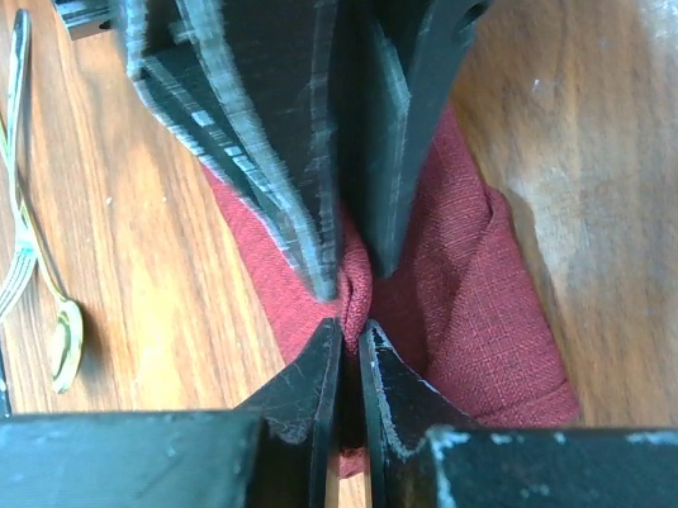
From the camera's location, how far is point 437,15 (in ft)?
0.281

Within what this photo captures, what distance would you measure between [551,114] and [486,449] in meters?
0.142

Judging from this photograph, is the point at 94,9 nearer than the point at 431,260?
Yes

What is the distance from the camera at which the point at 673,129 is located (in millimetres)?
134

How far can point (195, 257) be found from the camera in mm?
241

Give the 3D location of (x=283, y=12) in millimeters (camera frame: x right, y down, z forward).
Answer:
(-8, -33, 69)

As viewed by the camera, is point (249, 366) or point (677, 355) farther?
point (249, 366)

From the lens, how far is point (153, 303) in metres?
0.261

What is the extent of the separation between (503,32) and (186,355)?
0.649 ft

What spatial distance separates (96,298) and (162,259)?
64mm

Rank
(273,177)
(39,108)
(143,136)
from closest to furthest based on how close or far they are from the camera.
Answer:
(273,177)
(143,136)
(39,108)

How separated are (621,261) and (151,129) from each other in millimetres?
218

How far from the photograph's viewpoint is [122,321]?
0.907 ft

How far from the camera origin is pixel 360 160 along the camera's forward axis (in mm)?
124

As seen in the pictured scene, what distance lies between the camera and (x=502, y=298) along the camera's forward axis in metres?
0.152

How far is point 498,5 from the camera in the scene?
6.23 inches

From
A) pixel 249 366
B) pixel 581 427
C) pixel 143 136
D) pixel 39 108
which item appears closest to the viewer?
pixel 581 427

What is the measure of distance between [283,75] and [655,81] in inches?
4.48

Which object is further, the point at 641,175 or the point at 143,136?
the point at 143,136

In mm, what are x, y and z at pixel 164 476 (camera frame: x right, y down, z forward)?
(-11, 14, 31)

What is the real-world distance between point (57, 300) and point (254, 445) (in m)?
0.314

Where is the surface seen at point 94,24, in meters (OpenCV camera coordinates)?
(-0.056, -0.052, 0.117)

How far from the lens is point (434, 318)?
16.0 centimetres
